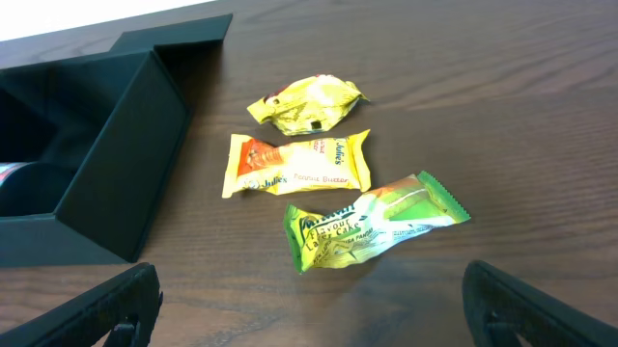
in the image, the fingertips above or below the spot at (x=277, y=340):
Above
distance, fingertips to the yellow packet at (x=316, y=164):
16 cm
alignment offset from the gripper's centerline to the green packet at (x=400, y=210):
Right 6 cm, down 4 cm
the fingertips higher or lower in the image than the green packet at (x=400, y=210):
Lower
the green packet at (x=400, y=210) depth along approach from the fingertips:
11 cm
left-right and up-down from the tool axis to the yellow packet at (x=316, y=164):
Right 1 cm, down 3 cm
